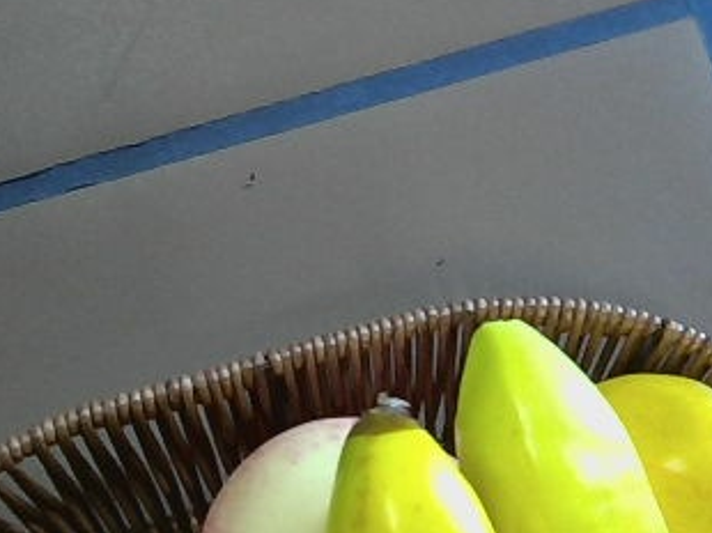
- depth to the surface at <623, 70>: 36.1 centimetres.
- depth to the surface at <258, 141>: 34.2 centimetres.
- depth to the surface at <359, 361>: 28.4 centimetres.
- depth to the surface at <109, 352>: 32.0 centimetres.
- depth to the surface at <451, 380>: 30.1 centimetres.
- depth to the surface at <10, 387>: 31.4 centimetres.
